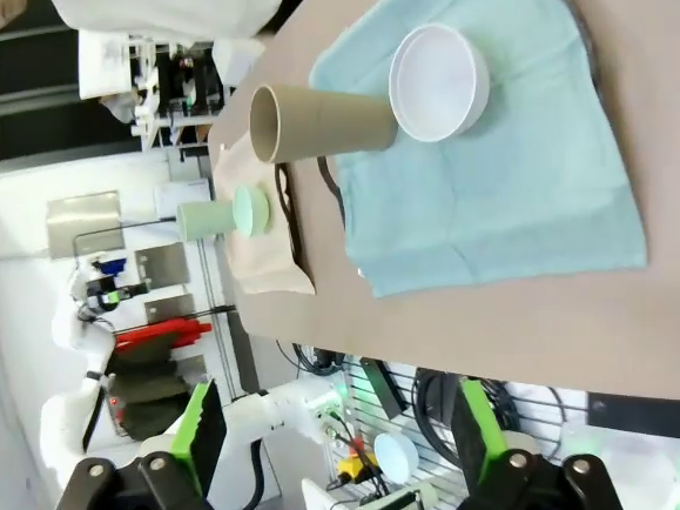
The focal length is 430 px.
(1) Point to a brown cup, then give the depth in mm. If something is missing from the image, reply 'unknown'.
Solution: (320,122), 428 mm
(2) Measure how far pixel (531,236) and pixel (187,129) are from each other. Measure in mm.
Solution: 3745 mm
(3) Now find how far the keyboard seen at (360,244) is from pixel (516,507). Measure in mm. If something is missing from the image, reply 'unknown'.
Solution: unknown
